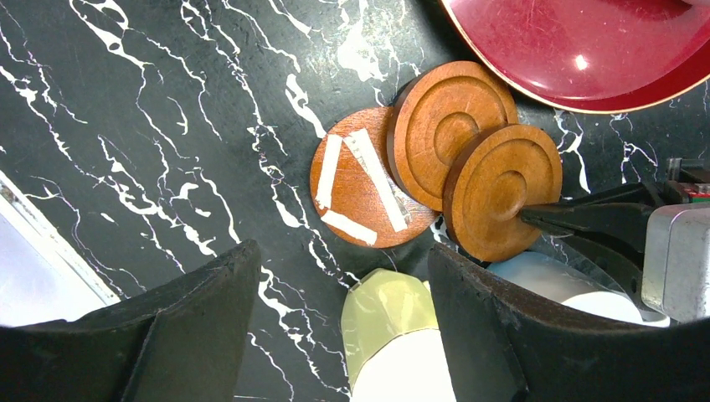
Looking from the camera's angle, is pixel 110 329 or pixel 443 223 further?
pixel 443 223

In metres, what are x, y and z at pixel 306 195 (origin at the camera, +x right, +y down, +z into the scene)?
(-0.033, -0.007, 0.284)

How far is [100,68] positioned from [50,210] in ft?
0.364

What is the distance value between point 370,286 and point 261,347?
0.397 ft

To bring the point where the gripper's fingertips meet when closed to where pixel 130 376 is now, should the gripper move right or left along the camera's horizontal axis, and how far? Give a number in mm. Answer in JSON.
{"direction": "left", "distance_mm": 35}

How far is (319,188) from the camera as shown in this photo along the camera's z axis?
0.271 meters

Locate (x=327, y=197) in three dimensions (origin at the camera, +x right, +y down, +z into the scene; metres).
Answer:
(-0.016, -0.005, 0.274)

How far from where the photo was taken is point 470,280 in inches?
3.91

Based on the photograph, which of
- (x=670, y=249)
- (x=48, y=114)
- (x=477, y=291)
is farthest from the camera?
(x=48, y=114)

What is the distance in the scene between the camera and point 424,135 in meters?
0.260

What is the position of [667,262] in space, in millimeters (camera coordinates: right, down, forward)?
(149, 27, 167)

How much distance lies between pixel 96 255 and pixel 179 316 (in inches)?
9.86

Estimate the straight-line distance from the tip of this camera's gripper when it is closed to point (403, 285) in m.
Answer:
0.119

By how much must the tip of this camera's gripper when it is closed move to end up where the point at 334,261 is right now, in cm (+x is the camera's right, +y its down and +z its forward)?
(-0.9, 3.0, 15.1)

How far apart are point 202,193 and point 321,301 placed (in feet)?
0.431

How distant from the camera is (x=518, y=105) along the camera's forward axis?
0.944ft

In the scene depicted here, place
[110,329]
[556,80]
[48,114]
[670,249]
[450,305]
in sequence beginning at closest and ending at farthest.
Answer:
[110,329] → [450,305] → [670,249] → [48,114] → [556,80]

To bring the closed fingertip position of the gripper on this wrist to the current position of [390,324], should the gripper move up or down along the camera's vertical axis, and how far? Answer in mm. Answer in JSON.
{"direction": "down", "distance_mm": 52}

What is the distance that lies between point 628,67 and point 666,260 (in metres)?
0.197

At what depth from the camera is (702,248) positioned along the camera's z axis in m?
0.150

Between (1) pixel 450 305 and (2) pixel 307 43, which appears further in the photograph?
(2) pixel 307 43

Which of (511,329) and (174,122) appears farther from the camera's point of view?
(174,122)

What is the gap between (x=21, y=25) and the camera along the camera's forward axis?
0.763ft

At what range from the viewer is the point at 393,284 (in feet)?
0.844

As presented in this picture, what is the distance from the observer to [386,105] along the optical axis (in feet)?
0.901

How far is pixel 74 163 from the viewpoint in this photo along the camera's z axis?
10.10 inches

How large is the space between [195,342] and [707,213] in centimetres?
21.1
